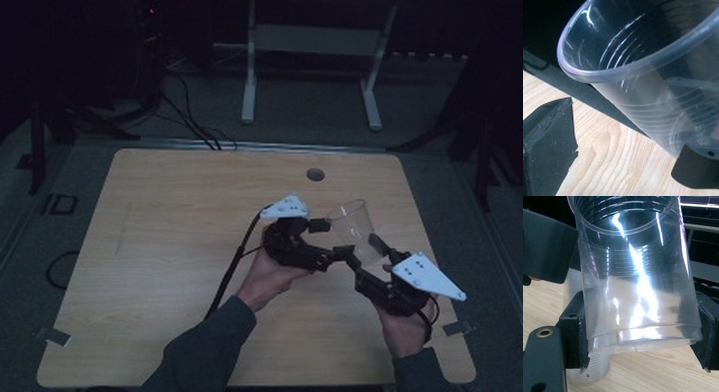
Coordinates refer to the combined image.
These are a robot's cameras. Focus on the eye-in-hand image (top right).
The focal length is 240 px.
Operator: What's the depth of the cup at 670,66 in this frame? Round it. Reply in plain English.
Robot: It's roughly 2 inches from the lens.
Operator: What's the depth of the spot at pixel 562,42 in this frame? Round it. Reply in plain English.
Robot: It's roughly 3 inches from the lens.
Operator: What's the depth of the spot at pixel 531,51 in this frame? Round it. Reply in plain English.
Robot: It's roughly 57 inches from the lens.
Operator: What's the depth of the spot at pixel 654,31 in this frame? Round it. Reply in plain English.
Robot: It's roughly 4 inches from the lens.
Operator: What's the depth of the spot at pixel 625,161 in this frame? Round it. Reply in plain English.
Robot: It's roughly 14 inches from the lens.
Operator: What's the depth of the spot at pixel 667,69 in this frame? Round it. Reply in plain English.
Robot: It's roughly 2 inches from the lens.
Operator: distance camera the spot at pixel 594,190
Round it. Reply in plain English.
Robot: 12 inches.
